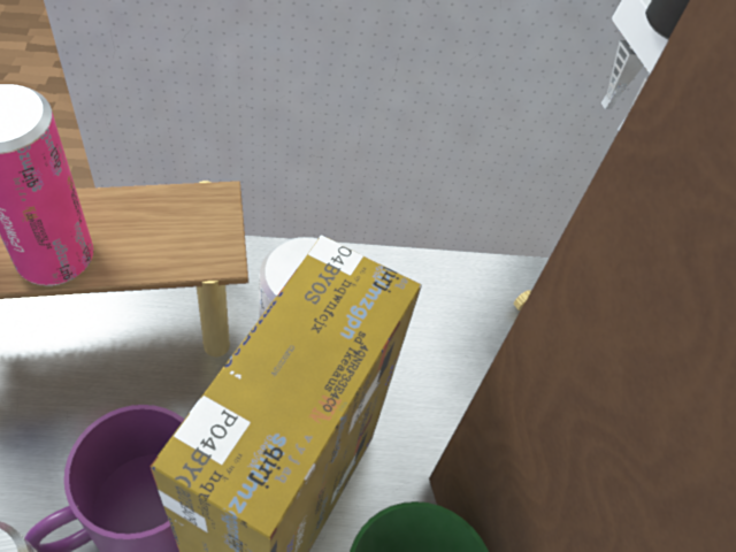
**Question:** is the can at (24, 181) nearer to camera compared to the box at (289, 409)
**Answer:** no

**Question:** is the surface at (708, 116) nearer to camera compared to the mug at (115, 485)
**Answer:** yes

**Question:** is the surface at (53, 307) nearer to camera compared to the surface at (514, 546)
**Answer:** no

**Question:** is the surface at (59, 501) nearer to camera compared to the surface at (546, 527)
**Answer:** no

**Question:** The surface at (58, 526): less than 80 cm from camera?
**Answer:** yes

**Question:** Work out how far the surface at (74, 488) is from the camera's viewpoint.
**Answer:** The surface at (74, 488) lies at roughly 44.9 cm from the camera.

